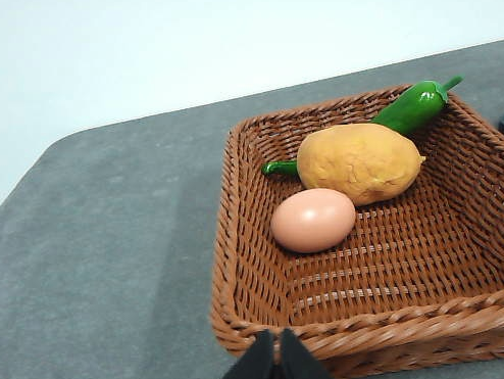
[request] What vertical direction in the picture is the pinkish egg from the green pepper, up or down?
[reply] down
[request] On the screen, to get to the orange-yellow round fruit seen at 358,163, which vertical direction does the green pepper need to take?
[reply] down
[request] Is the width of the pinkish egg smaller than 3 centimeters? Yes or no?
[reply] no
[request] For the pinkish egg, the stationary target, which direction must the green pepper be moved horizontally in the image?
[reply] left
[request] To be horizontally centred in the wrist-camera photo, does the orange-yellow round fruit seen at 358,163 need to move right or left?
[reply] left
